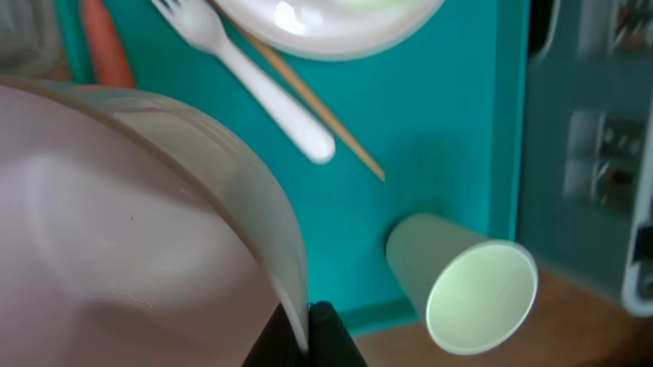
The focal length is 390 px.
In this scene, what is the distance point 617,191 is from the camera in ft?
0.807

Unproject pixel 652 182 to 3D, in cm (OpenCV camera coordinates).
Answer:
(19.1, -0.1, 23.7)

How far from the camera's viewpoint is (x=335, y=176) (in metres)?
0.286

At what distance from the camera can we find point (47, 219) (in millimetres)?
124

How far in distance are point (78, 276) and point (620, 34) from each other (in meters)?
0.302

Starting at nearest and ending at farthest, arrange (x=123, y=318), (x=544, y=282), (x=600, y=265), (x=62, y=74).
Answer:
(x=123, y=318), (x=62, y=74), (x=600, y=265), (x=544, y=282)

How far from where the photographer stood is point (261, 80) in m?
0.246

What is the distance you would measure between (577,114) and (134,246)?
27.5cm

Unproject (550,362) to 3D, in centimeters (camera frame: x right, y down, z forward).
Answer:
(22.8, 18.3, 40.6)

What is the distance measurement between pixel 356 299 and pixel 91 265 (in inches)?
8.89

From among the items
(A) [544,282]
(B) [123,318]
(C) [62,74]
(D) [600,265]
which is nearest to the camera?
(B) [123,318]

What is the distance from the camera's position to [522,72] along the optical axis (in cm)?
29.1

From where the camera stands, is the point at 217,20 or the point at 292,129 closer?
the point at 217,20

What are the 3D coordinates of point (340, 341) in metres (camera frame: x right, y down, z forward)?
(0.002, 0.028, 0.070)

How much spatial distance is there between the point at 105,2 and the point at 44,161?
0.485 ft

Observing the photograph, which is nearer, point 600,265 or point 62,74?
point 62,74

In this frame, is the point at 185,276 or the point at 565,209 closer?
the point at 185,276

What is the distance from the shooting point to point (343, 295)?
315 mm

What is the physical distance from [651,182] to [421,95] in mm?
146

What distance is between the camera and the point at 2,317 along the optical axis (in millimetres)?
114

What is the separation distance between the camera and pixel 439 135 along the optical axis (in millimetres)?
300

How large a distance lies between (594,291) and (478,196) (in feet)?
0.329

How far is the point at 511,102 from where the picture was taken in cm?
29.9
